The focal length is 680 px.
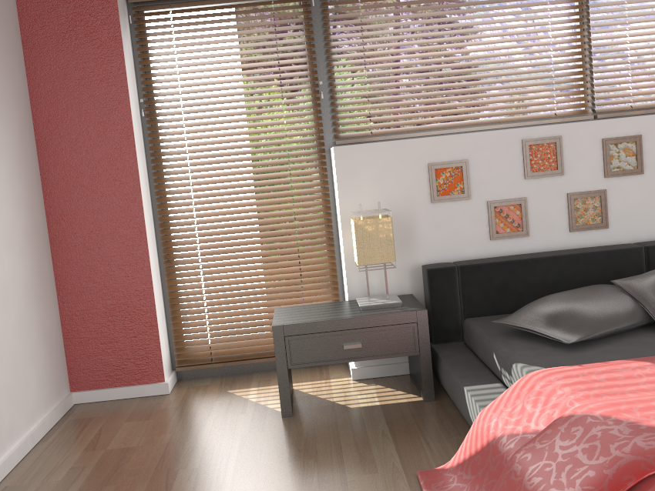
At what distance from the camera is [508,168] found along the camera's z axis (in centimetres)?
347

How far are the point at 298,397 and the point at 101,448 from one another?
3.07 ft

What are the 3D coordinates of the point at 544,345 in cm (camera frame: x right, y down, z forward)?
(87, 40, 275)

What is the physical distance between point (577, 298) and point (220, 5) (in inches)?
92.4

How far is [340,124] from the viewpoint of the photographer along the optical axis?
367 cm

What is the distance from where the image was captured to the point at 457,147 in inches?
136

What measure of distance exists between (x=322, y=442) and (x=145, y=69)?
214 centimetres

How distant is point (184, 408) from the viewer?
335 centimetres

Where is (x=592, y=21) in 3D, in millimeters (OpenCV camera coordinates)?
(1448, -1229, 3740)

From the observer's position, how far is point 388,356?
10.1 ft

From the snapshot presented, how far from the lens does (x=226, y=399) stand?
135 inches

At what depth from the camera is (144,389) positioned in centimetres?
359

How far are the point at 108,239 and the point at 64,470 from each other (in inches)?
47.8

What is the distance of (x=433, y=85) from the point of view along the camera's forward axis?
12.3ft

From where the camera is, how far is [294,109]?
365 centimetres

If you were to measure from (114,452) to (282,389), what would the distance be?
2.49ft

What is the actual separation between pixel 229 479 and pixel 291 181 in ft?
5.72

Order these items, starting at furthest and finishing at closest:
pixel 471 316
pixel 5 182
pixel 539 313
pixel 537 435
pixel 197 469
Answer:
pixel 471 316
pixel 5 182
pixel 539 313
pixel 197 469
pixel 537 435

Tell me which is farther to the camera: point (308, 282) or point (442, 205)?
point (308, 282)

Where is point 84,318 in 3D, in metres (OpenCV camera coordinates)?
(-1.27, 0.38, 3.55)

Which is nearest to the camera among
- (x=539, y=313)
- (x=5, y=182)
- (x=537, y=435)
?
(x=537, y=435)

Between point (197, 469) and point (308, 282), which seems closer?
point (197, 469)

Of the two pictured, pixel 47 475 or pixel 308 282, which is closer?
pixel 47 475
